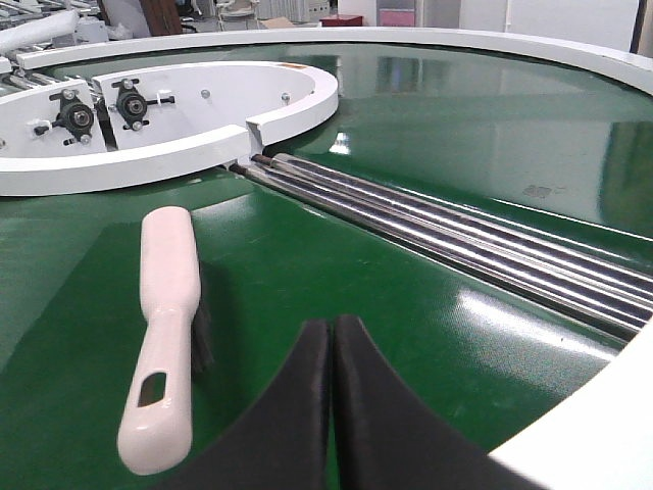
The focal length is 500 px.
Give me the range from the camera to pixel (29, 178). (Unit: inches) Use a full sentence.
From the viewpoint of this photo, pixel (29, 178) is 22.8 inches away.
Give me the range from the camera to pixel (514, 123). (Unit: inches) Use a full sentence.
From the viewpoint of this photo, pixel (514, 123) is 29.4 inches away.
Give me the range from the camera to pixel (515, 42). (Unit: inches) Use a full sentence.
From the viewpoint of this photo, pixel (515, 42) is 46.8 inches away.
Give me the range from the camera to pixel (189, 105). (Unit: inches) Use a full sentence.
From the viewpoint of this photo, pixel (189, 105) is 44.2 inches away.
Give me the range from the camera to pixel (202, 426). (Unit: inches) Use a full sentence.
From the viewpoint of this photo, pixel (202, 426) is 11.5 inches away.
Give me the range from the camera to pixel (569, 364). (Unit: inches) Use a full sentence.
From the viewpoint of this photo, pixel (569, 364) is 12.2 inches away.
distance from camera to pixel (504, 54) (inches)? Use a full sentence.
Looking through the camera, pixel (504, 54) is about 47.8 inches away.
